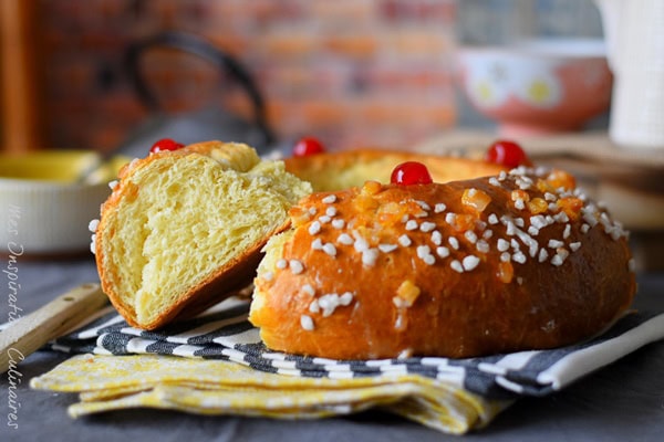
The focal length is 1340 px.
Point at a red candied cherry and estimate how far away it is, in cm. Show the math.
Position in the image: (507, 154)
Endpoints: (488, 149), (531, 162)
Size in the image = sqrt((531 - 488)^2 + (162 - 149)^2) = 45 px
Physical size ≈ 2.8 cm
Distance = focal length * physical size / size in the image = 1340 * 2.8 / 45 = 83.4 cm
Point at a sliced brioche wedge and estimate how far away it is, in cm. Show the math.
Position in the image: (189, 228)
Endpoints: (105, 292), (280, 161)
Size in the image = sqrt((280 - 105)^2 + (292 - 161)^2) = 219 px
Physical size ≈ 11.7 cm
Distance = focal length * physical size / size in the image = 1340 * 11.7 / 219 = 71.6 cm
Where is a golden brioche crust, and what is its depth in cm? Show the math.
Position in the image: (443, 269)
Endpoints: (257, 285), (629, 255)
Size in the image = sqrt((629 - 257)^2 + (285 - 255)^2) = 373 px
Physical size ≈ 18.9 cm
Distance = focal length * physical size / size in the image = 1340 * 18.9 / 373 = 67.9 cm
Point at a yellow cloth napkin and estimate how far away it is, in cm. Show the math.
Position in the image: (257, 390)
Endpoints: (31, 380), (509, 403)
Size in the image = sqrt((509 - 31)^2 + (403 - 380)^2) = 479 px
Physical size ≈ 23.2 cm
Distance = focal length * physical size / size in the image = 1340 * 23.2 / 479 = 64.9 cm
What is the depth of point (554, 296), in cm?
69.1
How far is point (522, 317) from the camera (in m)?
0.678
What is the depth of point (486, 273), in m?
0.676
